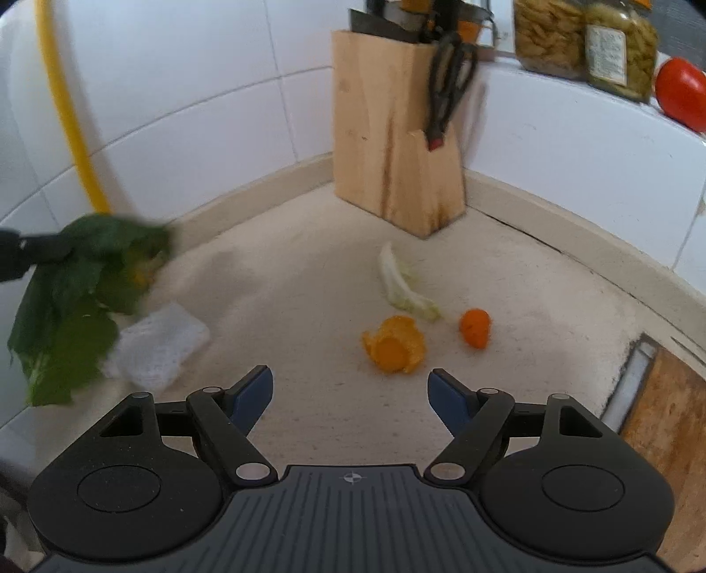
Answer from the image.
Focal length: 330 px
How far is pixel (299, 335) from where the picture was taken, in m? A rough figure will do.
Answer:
0.26
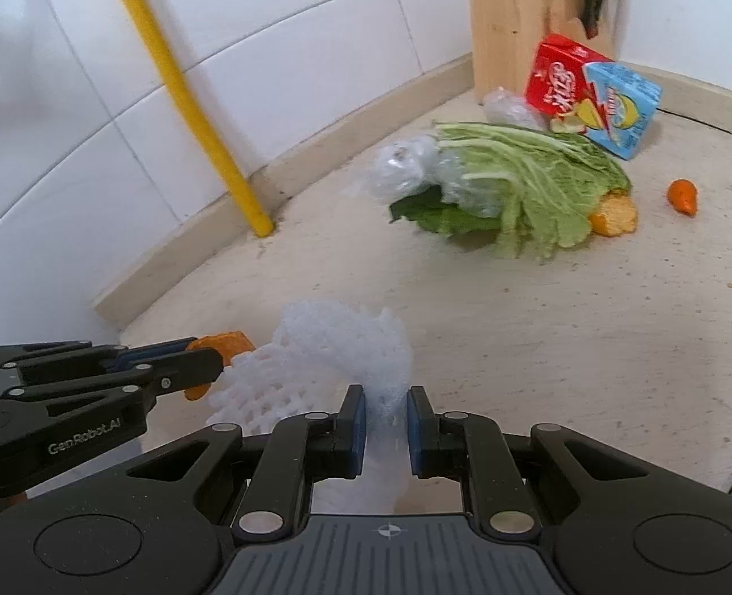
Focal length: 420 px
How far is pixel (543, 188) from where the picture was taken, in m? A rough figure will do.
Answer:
0.24
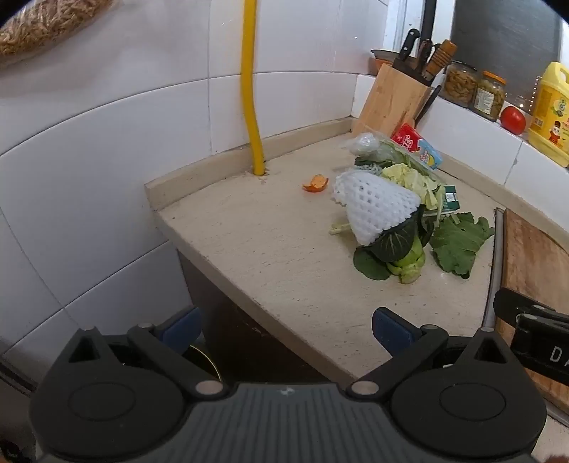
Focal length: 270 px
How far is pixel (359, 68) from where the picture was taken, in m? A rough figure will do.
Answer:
0.56
